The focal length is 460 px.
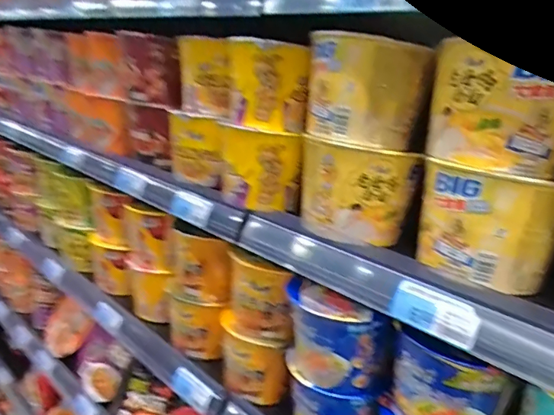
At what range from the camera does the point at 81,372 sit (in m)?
1.036

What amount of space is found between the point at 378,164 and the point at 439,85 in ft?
0.307

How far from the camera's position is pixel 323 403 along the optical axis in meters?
0.552

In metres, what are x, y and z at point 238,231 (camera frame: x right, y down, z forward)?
(-0.049, 0.031, 0.591)

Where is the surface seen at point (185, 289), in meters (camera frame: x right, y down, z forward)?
(-0.142, 0.127, 0.717)

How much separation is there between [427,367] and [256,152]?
30.3cm

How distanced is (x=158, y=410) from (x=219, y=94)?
0.582m

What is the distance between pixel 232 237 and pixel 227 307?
0.131m

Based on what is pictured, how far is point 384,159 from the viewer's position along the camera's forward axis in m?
0.474

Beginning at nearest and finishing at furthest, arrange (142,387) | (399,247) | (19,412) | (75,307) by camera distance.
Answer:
(399,247)
(142,387)
(75,307)
(19,412)

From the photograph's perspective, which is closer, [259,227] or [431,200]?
[431,200]

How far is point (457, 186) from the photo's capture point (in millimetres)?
419

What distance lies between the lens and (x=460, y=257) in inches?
16.94

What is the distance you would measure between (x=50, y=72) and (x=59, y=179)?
0.953 ft

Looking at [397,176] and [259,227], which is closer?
[397,176]

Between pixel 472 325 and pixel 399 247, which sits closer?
pixel 472 325

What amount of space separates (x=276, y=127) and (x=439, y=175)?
8.45 inches

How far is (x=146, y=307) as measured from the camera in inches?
32.57

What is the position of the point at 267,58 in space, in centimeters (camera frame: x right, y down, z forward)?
(-1.1, -17.1, 53.3)

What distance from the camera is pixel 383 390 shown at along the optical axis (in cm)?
53.2

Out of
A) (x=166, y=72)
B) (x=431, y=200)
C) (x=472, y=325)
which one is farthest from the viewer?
(x=166, y=72)

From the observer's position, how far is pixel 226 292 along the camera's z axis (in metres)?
0.683

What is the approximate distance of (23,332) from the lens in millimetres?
1270
